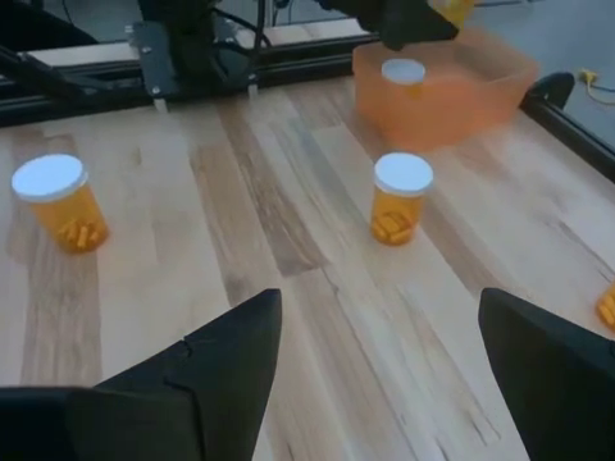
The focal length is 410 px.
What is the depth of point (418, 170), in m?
0.320
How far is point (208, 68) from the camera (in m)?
0.474
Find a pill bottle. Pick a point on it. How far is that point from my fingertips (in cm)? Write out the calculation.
Where the fingertips would meet: at (382, 302), depth ≈ 10.9 cm
Pill bottle: at (49, 181), depth ≈ 28.7 cm
Ahead = object depth - fingertip depth = 28.7 - 10.9 = 17.8 cm
Right of the fingertips ≈ -21.7 cm
Down from the fingertips ≈ -5.5 cm
Total distance = sqrt(ahead^2 + right^2 + down^2) = sqrt(17.8^2 + (-21.7)^2 + (-5.5)^2) = 28.6 cm
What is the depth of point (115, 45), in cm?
57.7
